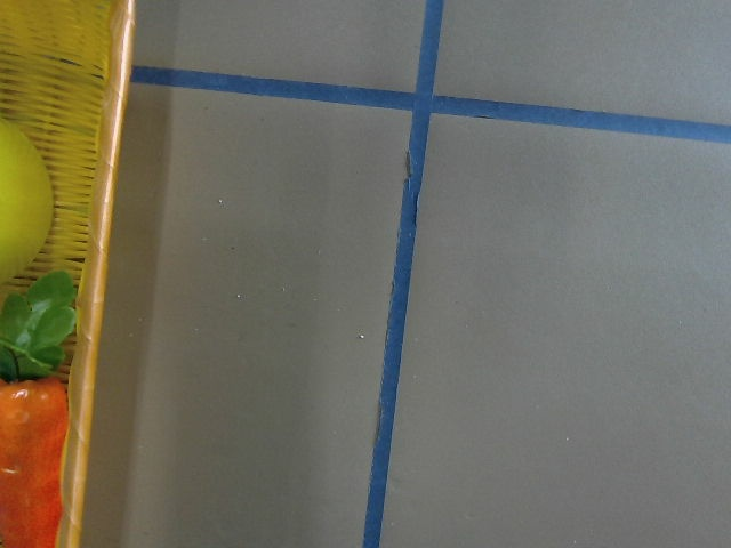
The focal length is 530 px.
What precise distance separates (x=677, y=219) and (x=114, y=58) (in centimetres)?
31.1

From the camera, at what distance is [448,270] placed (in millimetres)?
310

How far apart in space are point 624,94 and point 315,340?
228 mm

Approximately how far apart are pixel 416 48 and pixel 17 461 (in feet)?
1.039

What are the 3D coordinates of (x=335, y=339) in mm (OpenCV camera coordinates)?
(-19, 40, 314)

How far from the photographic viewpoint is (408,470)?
31.7 centimetres

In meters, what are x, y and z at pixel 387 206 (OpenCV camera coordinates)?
(0.012, -0.039, 0.309)

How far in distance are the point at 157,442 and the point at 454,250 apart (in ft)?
0.697

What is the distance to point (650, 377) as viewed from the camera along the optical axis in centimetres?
31.0

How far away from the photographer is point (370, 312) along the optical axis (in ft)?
1.026

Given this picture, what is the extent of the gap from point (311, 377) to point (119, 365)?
0.379ft

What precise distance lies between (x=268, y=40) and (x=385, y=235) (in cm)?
13.2

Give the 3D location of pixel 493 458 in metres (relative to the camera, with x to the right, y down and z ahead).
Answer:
(0.076, 0.111, 0.315)

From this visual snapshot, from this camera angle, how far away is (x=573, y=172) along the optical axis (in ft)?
1.000

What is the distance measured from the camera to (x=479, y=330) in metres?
0.311

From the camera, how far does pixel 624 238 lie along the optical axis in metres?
0.306

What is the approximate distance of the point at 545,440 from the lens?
1.029ft

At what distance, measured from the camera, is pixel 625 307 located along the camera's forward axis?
1.011 ft
